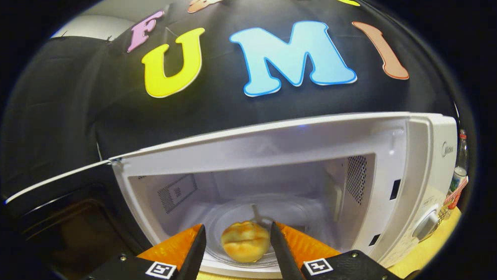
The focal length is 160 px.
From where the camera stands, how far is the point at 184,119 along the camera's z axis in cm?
49.2

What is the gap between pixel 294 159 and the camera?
10.3cm

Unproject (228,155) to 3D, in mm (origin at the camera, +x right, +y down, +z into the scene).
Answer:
(-13, 12, 111)

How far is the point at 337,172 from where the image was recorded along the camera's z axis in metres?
0.202

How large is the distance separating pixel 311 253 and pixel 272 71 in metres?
0.446

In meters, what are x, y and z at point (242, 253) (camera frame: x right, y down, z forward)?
(-0.004, 0.156, 0.153)

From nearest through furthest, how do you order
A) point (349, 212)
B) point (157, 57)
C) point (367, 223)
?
1. point (367, 223)
2. point (349, 212)
3. point (157, 57)

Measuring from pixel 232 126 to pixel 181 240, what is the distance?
1.265ft

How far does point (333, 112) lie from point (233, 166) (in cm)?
37.0

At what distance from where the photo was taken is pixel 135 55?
0.534 metres

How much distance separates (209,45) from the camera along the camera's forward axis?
0.447m

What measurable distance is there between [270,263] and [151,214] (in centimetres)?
18.3

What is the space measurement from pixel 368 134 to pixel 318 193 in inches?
10.52

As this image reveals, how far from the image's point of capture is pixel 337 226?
17.3cm

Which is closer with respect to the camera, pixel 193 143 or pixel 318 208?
pixel 193 143

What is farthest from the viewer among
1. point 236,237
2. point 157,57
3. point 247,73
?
point 157,57

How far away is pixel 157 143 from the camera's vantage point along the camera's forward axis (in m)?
0.530

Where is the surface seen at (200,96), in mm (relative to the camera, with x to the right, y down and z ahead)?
(-142, -156, 470)

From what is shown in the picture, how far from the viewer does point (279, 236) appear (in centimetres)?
10.8

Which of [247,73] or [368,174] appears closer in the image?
[368,174]

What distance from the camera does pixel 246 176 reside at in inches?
15.05

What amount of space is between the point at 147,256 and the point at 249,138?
0.114 m

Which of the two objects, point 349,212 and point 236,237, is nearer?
point 349,212
